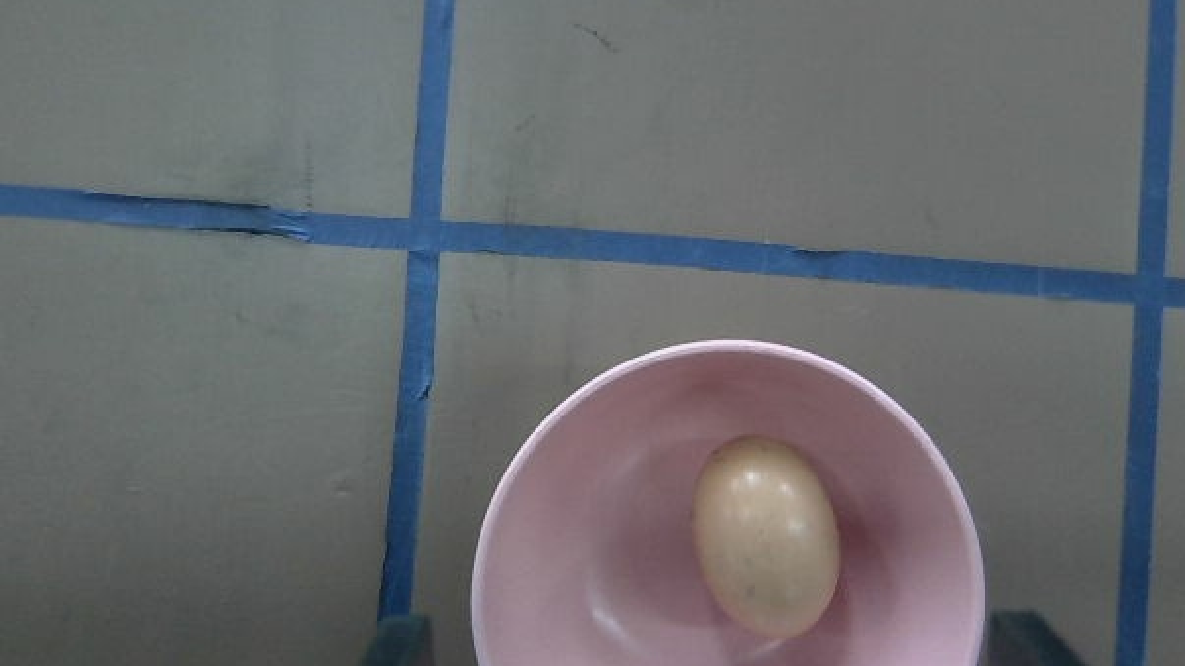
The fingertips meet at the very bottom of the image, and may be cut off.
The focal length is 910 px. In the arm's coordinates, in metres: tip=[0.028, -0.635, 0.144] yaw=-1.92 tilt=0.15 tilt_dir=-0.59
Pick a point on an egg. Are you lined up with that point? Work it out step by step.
Egg: pixel (761, 517)
Spot straight below the gripper: (660, 506)
Offset right in the picture ≈ 0.027 m
Offset up in the picture ≈ 0.001 m
Picture right, in the arm's axes = (cos(yaw), sin(yaw)) = (cos(-1.92), sin(-1.92)) = (-0.342, -0.940)
Picture up, in the arm's axes = (-sin(yaw), cos(yaw)) = (0.940, -0.342)
Move = offset right × picture right + offset up × picture up = 0.027 × (-0.342, -0.940) + 0.001 × (0.940, -0.342) = (-0.008, -0.026) m
Target = tip + move = (0.028, -0.635) + (-0.008, -0.026) = (0.020, -0.661) m
Distance to move = √((-0.008)² + (-0.026)²) = 0.027 m
Lined up (within 0.02 m)? 0.027 ≥ 0.02, so no
